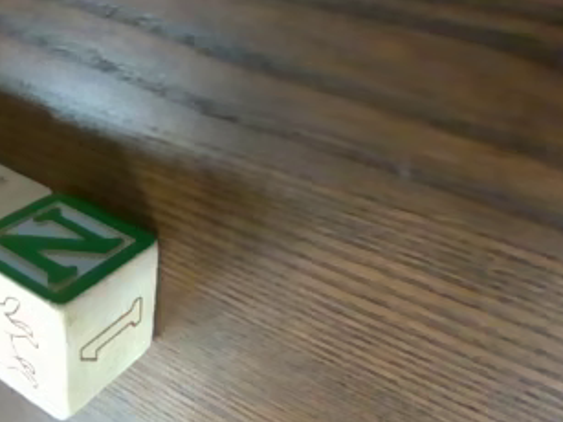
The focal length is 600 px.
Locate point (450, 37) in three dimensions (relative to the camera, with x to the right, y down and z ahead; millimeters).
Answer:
(21, -22, 83)

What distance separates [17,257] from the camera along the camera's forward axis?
107 mm

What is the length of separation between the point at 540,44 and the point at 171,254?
7.5 cm

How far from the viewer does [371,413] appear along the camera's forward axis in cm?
11.4

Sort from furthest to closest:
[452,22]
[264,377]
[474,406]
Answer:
[264,377]
[474,406]
[452,22]

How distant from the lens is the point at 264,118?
100mm

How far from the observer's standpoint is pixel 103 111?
4.54 inches

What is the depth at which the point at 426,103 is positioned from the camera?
8.8cm

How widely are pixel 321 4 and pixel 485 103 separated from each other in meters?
0.026

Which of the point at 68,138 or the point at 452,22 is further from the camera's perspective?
the point at 68,138

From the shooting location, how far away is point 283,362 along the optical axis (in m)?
0.119

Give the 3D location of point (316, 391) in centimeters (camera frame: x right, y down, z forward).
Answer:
(0.7, 3.6, 11.8)

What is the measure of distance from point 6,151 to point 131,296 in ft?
0.162

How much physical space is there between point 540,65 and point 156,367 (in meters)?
0.101

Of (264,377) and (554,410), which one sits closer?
(554,410)

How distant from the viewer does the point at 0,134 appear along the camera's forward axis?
133mm

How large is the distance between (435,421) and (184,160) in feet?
0.212

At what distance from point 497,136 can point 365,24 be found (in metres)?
0.024

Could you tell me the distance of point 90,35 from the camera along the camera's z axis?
4.32 inches

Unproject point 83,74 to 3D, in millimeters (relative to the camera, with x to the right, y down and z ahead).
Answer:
(-39, -27, 114)

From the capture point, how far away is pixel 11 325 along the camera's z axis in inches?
4.19

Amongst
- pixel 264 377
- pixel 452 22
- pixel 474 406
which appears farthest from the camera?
pixel 264 377

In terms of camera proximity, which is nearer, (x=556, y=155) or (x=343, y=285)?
(x=556, y=155)
